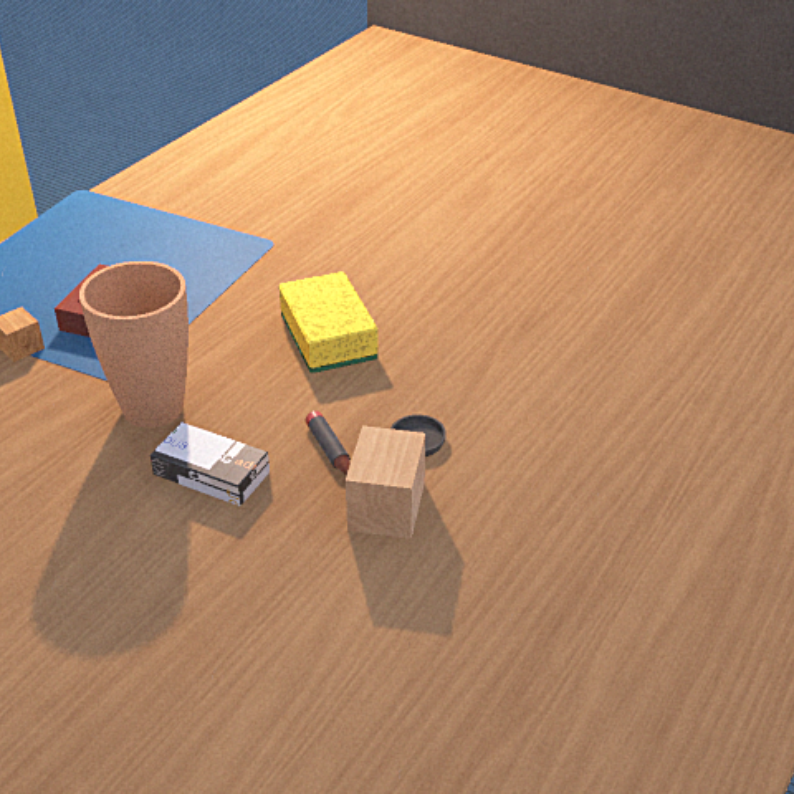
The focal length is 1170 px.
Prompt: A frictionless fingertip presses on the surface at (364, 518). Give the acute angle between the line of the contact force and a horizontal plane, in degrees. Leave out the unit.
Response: 0

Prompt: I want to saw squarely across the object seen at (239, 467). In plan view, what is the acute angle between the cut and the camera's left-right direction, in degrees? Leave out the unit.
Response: 63

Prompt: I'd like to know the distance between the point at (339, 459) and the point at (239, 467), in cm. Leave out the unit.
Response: 9.0

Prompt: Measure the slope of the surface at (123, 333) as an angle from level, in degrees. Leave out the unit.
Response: 87

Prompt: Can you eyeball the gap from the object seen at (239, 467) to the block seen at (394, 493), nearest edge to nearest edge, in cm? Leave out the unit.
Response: 8.4

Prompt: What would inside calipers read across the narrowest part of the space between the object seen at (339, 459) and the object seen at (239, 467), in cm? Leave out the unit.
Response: 5.2

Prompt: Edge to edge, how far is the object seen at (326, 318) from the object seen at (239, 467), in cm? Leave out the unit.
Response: 14.3

